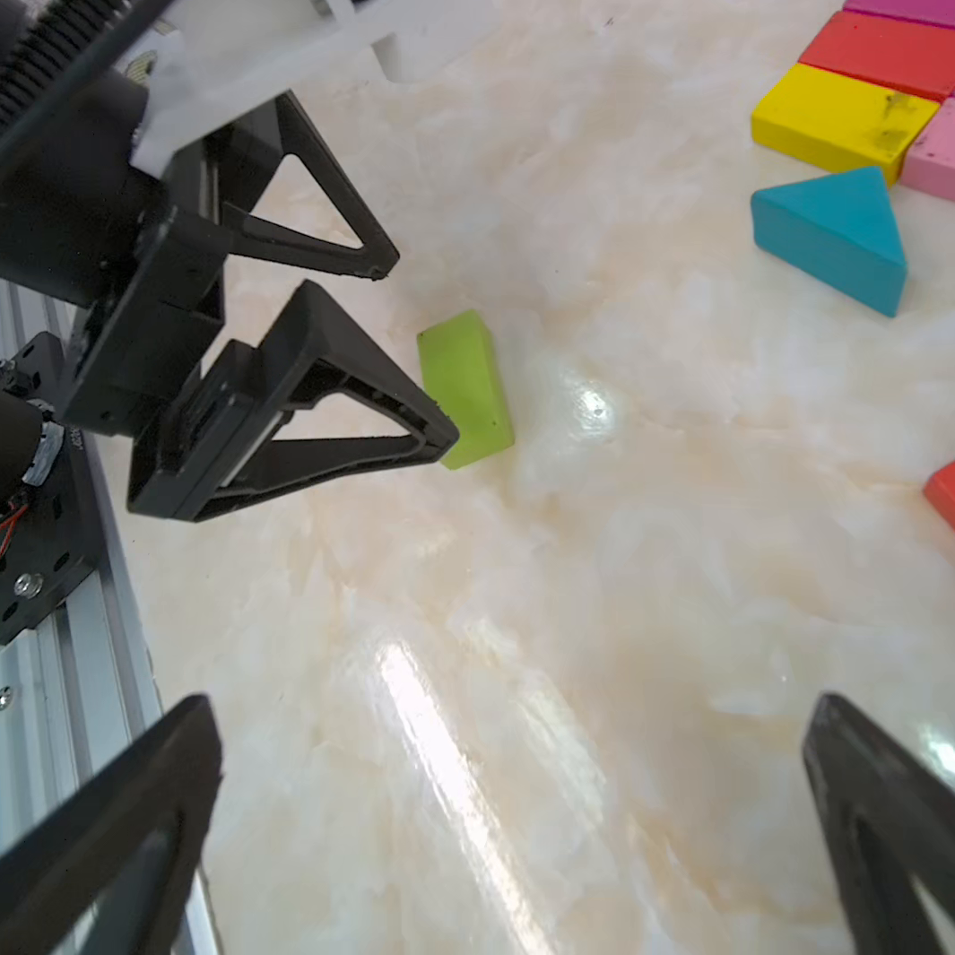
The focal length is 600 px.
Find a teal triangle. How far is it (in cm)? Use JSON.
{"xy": [844, 202], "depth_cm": 20.3}
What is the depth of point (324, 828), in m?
0.209
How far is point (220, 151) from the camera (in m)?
0.153
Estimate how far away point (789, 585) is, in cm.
18.7
